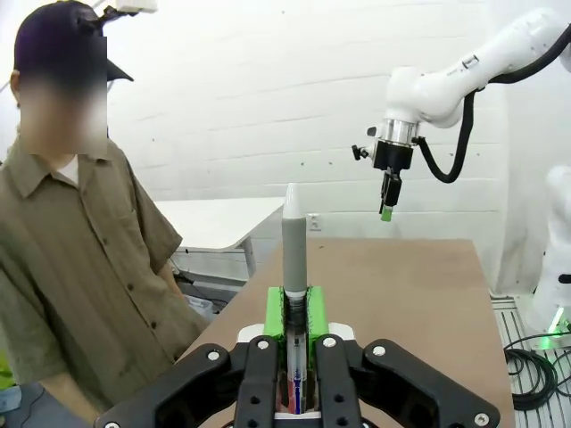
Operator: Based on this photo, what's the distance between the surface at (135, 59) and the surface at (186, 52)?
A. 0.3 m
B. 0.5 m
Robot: B.
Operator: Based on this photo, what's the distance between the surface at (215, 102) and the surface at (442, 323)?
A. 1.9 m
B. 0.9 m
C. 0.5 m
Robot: A.
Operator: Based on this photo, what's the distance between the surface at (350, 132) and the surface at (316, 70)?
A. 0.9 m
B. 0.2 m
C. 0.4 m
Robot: C.
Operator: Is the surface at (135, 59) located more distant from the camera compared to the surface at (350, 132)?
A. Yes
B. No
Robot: A.
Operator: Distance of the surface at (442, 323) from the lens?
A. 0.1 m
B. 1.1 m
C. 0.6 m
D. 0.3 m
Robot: C.
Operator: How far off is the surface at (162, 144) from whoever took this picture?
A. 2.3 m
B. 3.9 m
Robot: A.
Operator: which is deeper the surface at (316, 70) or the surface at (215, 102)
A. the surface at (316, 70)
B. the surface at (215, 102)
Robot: B.
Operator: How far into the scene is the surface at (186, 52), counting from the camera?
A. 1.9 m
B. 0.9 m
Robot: A.
